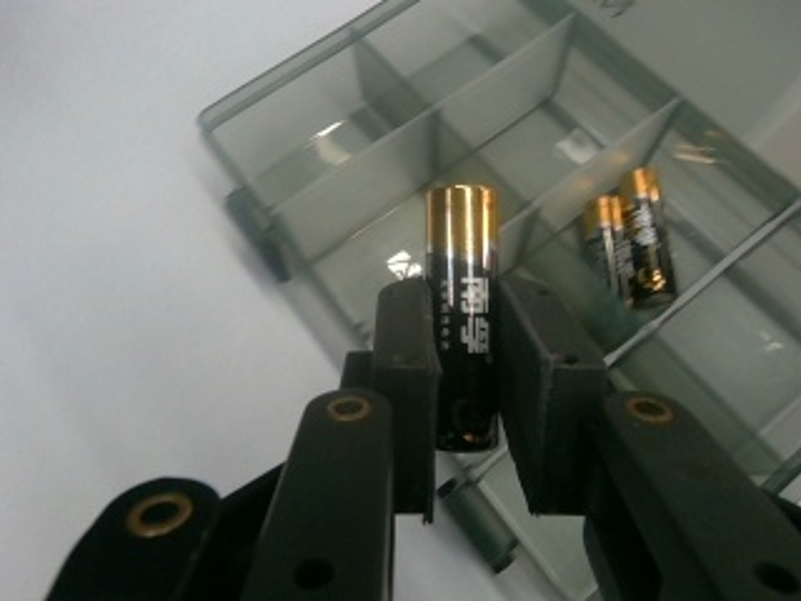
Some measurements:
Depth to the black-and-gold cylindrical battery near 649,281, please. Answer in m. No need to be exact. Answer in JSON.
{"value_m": 0.18}

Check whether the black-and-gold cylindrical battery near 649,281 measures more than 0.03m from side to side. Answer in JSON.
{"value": false}

